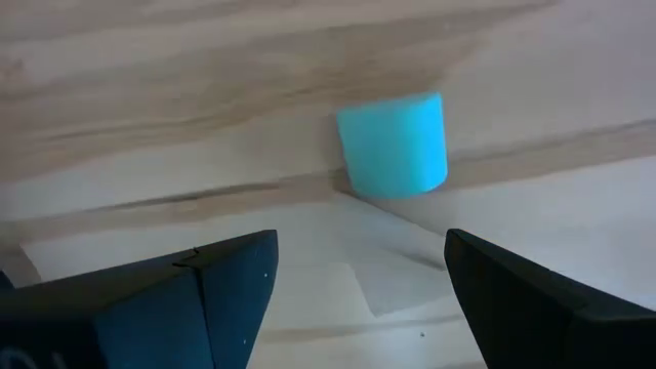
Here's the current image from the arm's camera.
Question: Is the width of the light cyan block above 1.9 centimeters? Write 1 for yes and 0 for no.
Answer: 1

